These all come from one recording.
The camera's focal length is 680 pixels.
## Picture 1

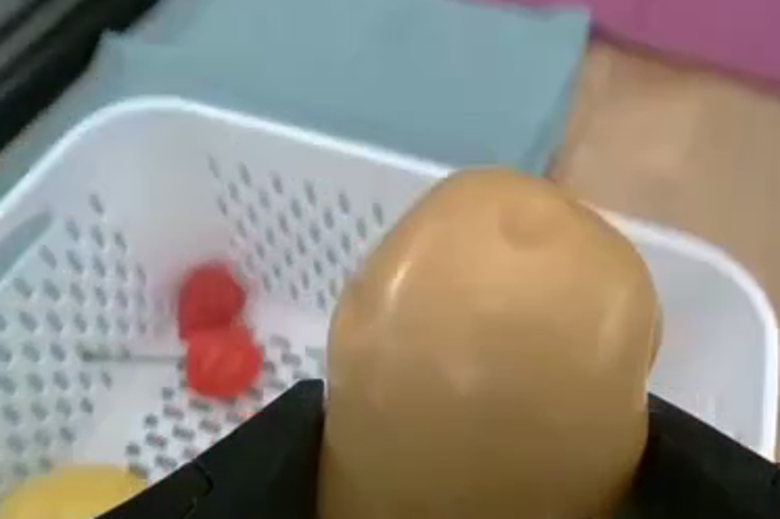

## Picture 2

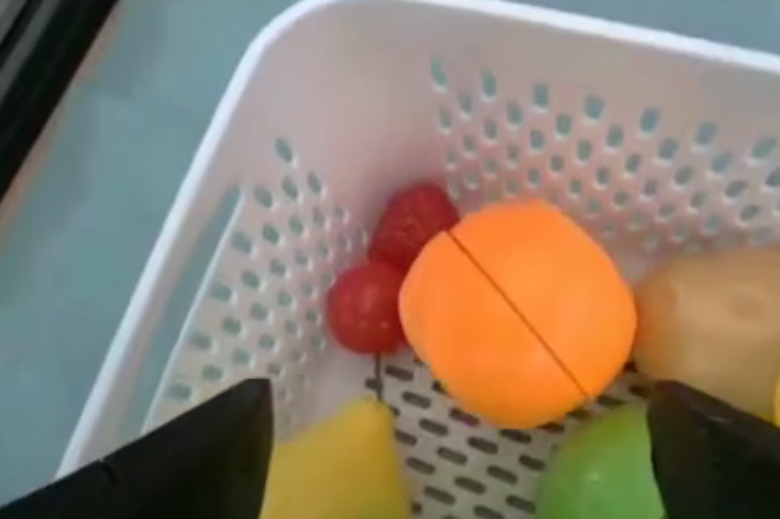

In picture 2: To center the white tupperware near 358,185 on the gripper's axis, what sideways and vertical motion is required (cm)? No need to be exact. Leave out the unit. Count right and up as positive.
[-2, +2]
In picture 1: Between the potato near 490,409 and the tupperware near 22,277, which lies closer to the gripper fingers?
potato
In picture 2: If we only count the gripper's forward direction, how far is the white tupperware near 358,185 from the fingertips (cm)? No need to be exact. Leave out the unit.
8
